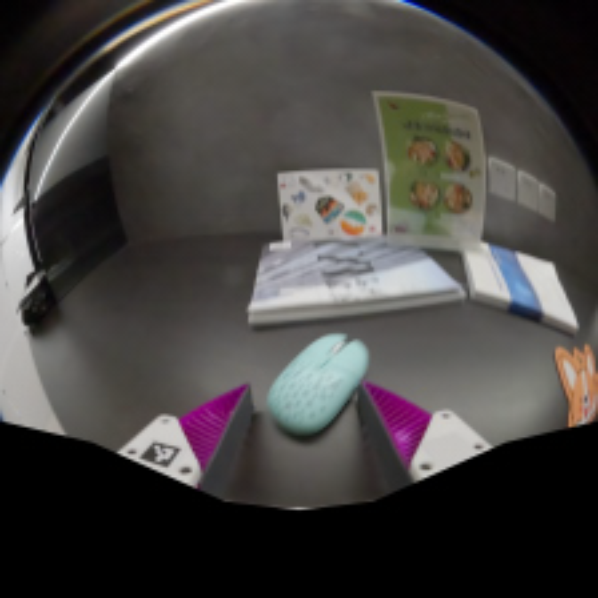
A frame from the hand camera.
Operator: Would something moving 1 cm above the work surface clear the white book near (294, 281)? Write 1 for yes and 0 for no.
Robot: 0
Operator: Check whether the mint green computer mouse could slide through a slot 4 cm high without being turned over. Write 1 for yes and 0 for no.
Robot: 0
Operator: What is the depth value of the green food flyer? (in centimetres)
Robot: About 29.4 cm.
